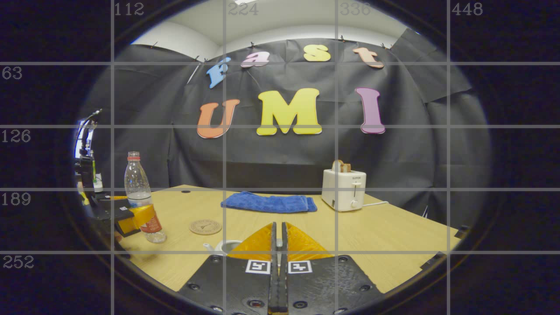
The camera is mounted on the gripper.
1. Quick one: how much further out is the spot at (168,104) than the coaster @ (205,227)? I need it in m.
0.438 meters.
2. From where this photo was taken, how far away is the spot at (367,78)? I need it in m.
0.589 meters.
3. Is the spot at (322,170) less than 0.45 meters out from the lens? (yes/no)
No.
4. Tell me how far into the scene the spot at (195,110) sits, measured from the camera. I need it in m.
0.922 meters.
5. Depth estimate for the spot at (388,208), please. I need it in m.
0.452 meters.
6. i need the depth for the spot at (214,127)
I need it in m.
0.881 meters.
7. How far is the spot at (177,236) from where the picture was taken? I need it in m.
0.259 meters.
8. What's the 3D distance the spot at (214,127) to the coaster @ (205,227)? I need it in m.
0.787 meters.
